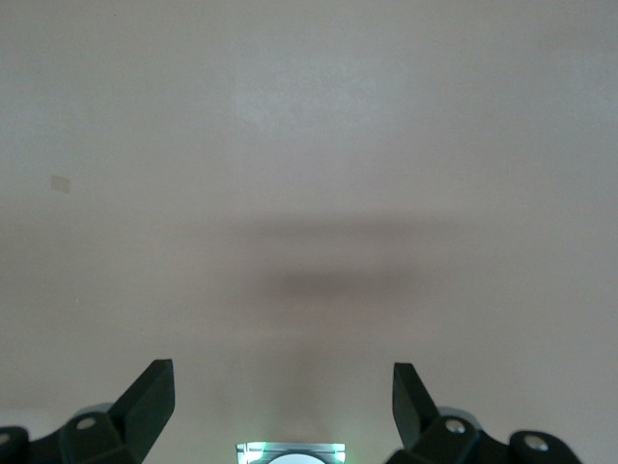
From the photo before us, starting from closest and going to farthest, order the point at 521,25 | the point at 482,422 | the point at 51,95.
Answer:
the point at 521,25 < the point at 51,95 < the point at 482,422

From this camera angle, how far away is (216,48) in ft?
1.730

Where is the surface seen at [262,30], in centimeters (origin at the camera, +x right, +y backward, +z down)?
(-6.9, -52.0, -28.4)

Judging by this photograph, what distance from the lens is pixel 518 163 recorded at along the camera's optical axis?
1.817ft

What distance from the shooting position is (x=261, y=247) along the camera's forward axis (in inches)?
23.28

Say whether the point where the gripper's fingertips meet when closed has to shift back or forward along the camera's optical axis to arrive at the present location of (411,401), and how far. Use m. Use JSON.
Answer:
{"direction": "back", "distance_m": 0.045}

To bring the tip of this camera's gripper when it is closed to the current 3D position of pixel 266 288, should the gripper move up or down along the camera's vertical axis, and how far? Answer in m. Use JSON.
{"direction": "down", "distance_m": 0.029}

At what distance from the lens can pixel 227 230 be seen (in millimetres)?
586

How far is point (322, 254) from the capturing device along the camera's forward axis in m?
0.592

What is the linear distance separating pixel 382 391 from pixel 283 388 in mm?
172

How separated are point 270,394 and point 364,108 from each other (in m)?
0.498

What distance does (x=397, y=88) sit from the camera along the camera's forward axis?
534 mm

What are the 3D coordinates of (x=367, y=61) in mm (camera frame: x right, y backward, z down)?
(79, -526, -243)

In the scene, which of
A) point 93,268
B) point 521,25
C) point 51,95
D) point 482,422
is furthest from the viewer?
point 482,422

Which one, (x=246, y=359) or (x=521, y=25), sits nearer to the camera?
(x=521, y=25)

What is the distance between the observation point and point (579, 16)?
1.665 ft

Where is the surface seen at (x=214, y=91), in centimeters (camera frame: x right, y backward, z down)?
(-14.0, -54.0, -20.6)

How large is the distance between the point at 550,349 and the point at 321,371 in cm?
38.7

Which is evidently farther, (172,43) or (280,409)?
(280,409)

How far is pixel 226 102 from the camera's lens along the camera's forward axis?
544mm

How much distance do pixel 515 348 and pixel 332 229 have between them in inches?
14.51

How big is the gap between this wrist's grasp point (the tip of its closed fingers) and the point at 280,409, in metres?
0.555

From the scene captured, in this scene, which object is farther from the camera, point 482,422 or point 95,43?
point 482,422

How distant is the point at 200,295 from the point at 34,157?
33.0 cm

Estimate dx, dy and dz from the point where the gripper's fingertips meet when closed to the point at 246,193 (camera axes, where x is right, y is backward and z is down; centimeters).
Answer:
(-8.8, -40.9, -12.0)

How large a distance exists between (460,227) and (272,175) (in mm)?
299

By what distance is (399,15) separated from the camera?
0.512 meters
